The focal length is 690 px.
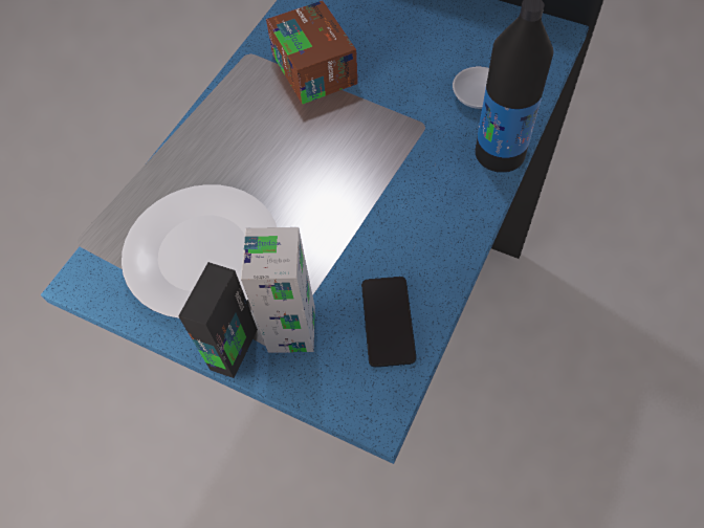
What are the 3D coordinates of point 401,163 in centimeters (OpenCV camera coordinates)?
(8.6, -17.4, 118.9)

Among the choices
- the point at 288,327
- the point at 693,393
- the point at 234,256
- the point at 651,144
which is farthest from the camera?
the point at 651,144

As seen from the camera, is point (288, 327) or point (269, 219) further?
point (269, 219)

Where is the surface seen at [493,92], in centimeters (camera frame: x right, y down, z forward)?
(21.5, -26.0, 103.5)

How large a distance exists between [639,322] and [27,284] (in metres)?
1.85

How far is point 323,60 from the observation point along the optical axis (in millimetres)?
1205

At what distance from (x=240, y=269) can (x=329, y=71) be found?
0.41 m

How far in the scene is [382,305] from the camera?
104.2 cm

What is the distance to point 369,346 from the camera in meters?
1.01

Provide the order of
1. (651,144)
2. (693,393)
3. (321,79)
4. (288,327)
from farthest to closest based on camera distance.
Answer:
(651,144) > (693,393) > (321,79) > (288,327)

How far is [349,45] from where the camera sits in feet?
4.01

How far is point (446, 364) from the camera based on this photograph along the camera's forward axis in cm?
194.5

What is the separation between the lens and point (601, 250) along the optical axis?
2.11 m

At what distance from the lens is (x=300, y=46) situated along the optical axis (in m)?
1.23

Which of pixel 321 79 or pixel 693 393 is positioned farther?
pixel 693 393

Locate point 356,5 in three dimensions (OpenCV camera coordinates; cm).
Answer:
(1.0, -52.7, 140.1)

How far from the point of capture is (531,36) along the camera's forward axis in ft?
3.10

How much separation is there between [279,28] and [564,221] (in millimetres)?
1261

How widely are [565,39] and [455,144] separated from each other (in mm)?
349

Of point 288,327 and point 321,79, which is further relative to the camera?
point 321,79

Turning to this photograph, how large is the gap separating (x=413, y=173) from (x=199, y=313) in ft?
1.60

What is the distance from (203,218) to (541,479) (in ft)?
3.80

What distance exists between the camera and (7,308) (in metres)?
2.10
